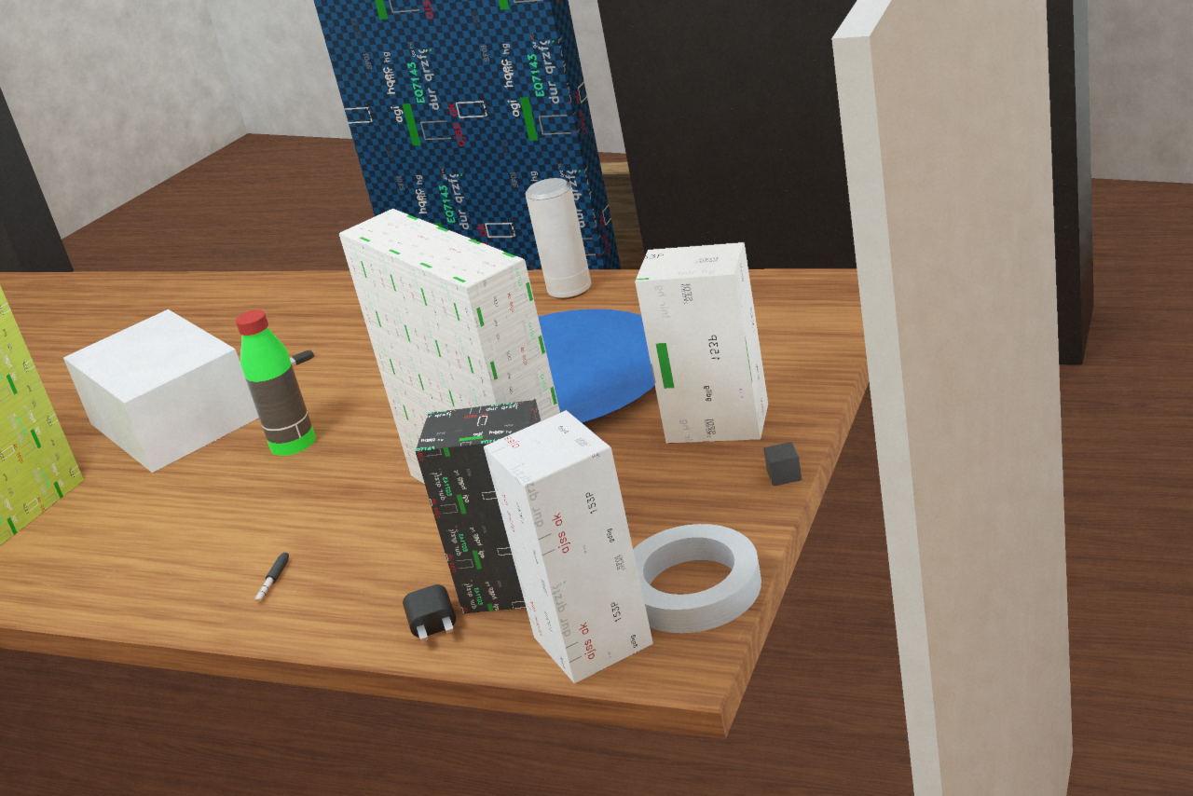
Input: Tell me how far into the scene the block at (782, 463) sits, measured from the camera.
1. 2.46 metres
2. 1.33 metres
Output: 2
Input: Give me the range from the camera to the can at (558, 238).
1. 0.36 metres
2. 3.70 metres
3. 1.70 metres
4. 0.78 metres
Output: 3
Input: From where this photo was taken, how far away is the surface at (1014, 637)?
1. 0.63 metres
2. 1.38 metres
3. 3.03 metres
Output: 2
